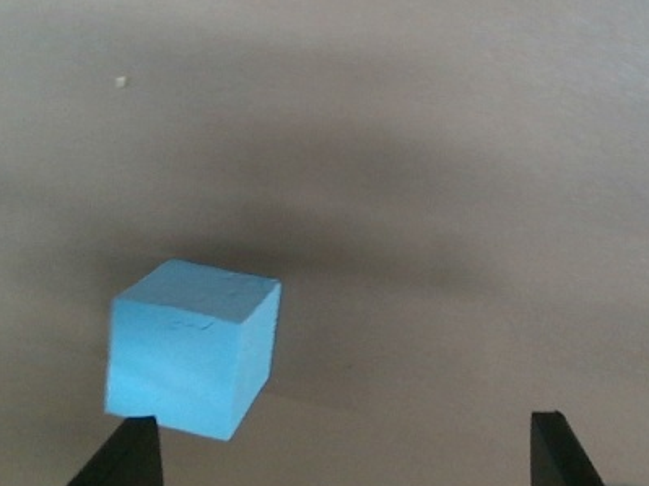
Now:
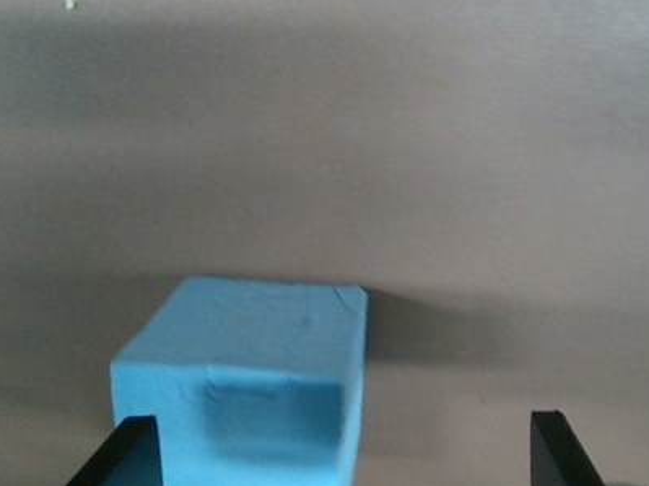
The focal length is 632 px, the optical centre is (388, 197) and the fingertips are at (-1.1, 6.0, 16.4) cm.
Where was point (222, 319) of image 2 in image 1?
[186, 285]
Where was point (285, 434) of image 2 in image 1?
[207, 351]
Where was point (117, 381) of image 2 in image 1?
[116, 309]
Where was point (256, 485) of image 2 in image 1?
[185, 380]
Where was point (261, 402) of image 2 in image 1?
[197, 332]
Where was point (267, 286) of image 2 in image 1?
[219, 271]
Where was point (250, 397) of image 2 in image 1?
[192, 328]
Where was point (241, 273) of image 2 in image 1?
[205, 261]
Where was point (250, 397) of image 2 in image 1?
[192, 328]
